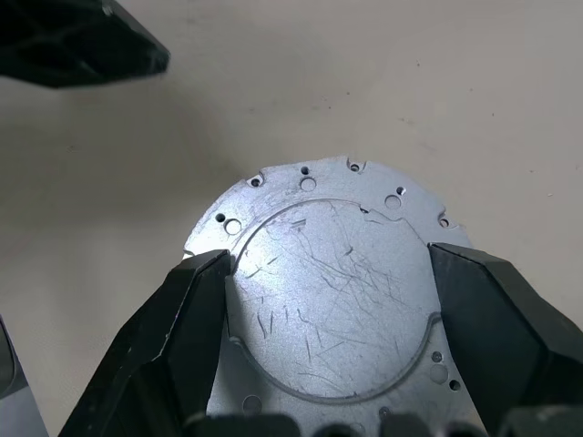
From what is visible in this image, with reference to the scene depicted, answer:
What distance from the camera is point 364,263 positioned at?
0.096m

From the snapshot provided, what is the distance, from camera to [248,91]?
0.464 ft

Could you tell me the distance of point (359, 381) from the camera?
0.279 feet

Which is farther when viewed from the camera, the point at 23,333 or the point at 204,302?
the point at 23,333

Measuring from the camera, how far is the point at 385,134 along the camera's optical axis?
142 millimetres

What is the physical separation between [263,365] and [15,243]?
0.324ft

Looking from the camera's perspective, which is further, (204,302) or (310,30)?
(310,30)

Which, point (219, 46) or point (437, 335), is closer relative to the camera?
point (437, 335)

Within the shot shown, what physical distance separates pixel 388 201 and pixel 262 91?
7.1 centimetres

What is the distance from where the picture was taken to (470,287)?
0.080 meters

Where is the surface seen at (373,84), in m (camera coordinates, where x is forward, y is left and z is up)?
(0.146, -0.036, 0.054)

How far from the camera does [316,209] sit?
0.332 ft

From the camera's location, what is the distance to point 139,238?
0.126 m

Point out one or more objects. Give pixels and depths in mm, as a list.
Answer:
- scratched silver lid (337, 300): 92 mm

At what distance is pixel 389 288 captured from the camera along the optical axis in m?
0.094

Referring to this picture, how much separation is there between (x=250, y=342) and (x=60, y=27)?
87mm

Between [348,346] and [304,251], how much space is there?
2.6cm

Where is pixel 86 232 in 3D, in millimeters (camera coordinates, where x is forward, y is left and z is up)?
(125, 70, -5)
